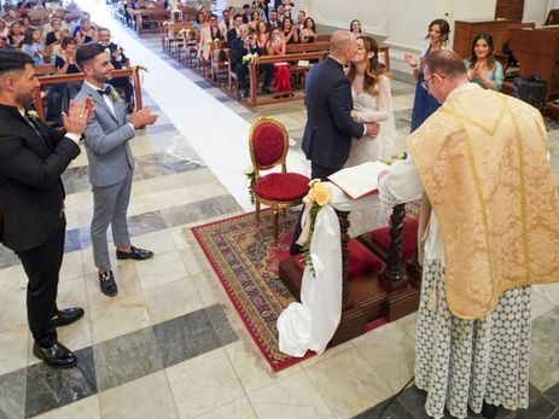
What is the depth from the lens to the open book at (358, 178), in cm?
295.3
